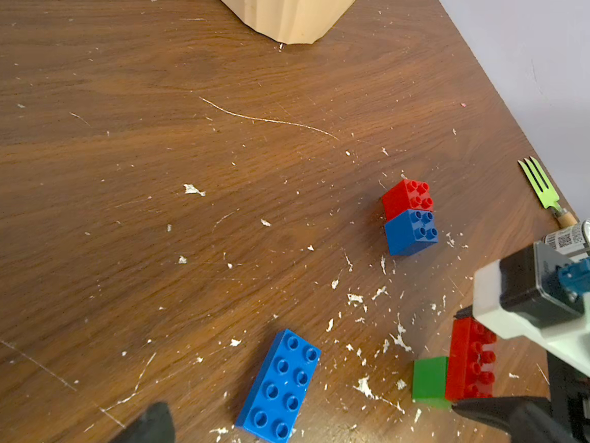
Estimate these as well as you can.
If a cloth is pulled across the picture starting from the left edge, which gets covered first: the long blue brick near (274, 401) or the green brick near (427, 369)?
the long blue brick

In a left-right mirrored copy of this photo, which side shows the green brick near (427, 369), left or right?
left

